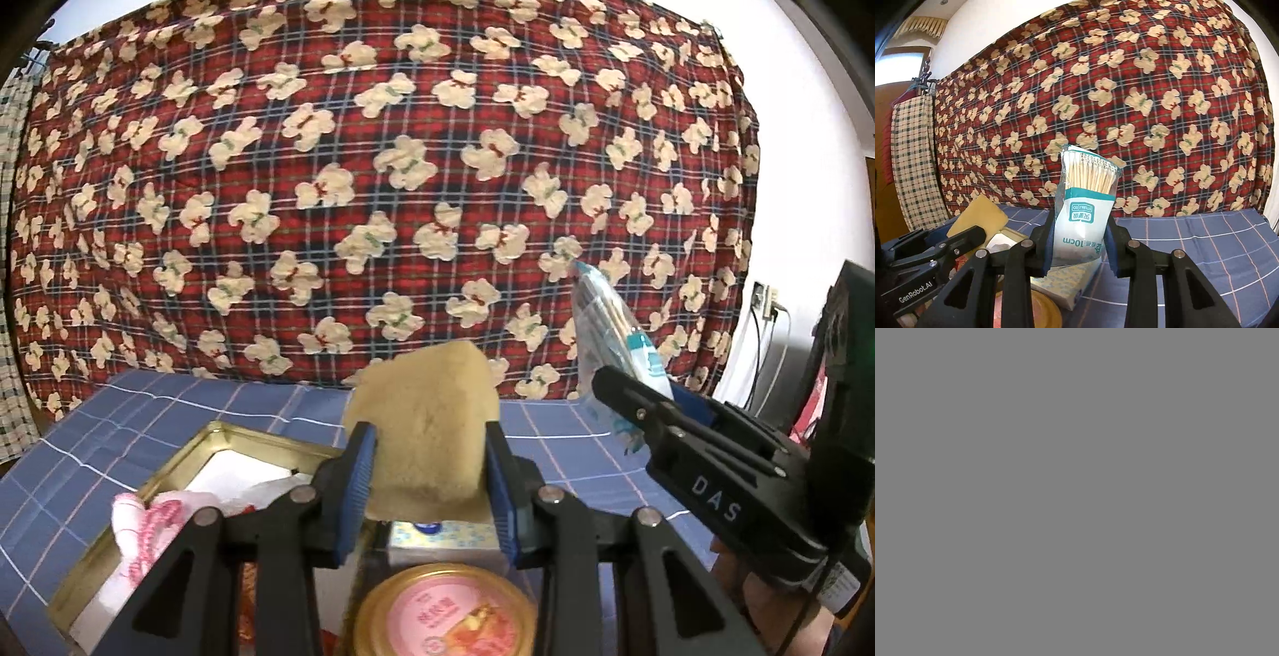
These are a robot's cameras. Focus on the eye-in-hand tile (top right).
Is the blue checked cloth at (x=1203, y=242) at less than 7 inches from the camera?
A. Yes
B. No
B.
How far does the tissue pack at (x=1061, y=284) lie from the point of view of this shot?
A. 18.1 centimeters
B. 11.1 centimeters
A.
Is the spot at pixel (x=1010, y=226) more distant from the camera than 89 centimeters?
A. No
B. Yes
A.
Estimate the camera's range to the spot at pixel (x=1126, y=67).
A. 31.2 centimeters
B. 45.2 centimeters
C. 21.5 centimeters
A.
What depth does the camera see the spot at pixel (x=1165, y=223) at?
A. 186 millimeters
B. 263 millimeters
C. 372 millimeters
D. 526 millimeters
C.
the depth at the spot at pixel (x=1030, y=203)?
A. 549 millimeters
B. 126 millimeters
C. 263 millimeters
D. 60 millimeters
A.
